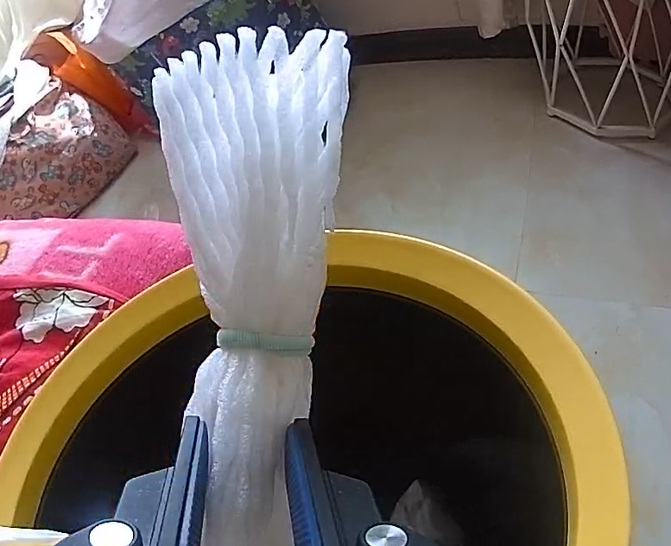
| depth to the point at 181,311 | 263mm |
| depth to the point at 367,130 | 1249mm |
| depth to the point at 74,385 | 241mm |
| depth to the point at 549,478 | 178mm |
